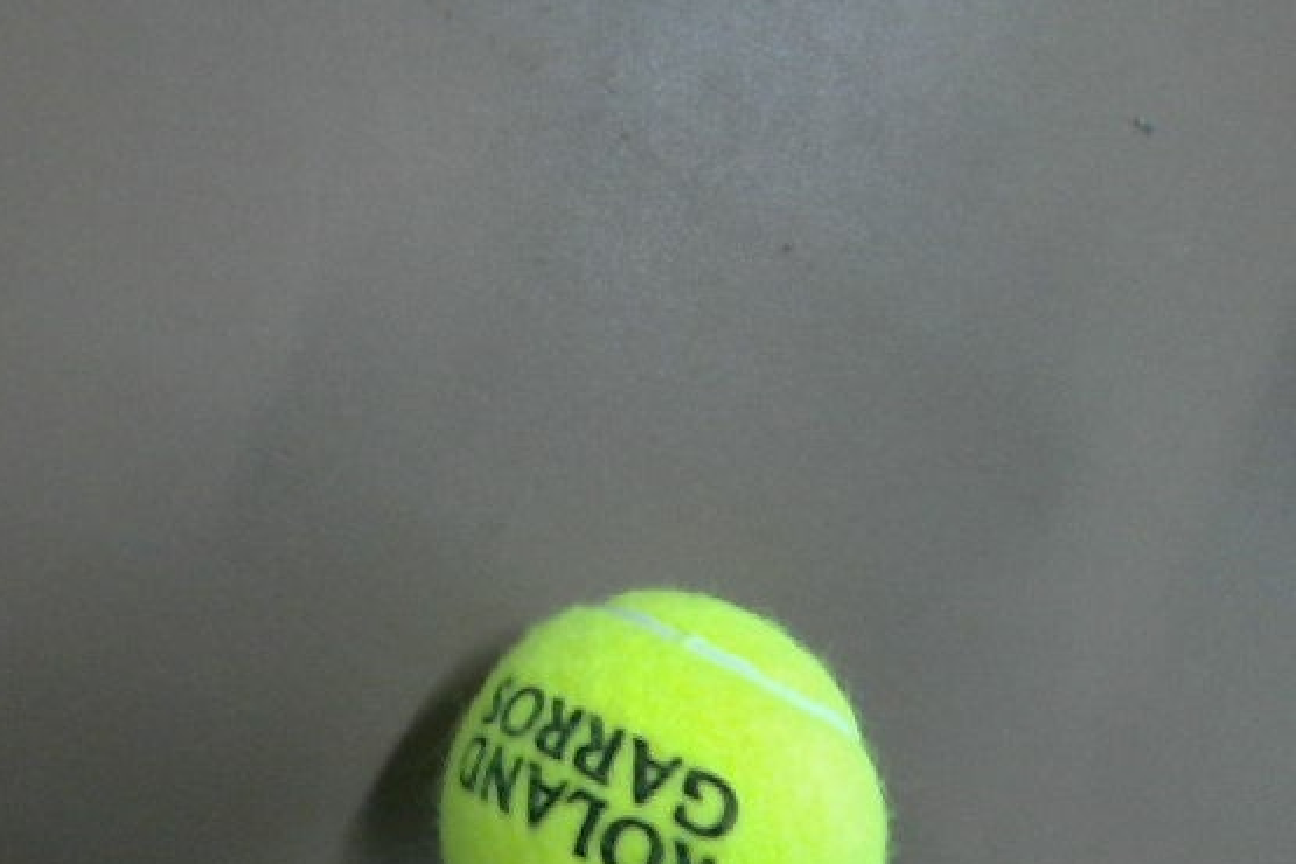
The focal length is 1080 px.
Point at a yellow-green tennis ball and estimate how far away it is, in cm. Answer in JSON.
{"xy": [657, 757], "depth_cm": 14.8}
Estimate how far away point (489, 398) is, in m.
0.20
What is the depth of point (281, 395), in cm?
19.9
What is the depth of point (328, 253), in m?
0.20
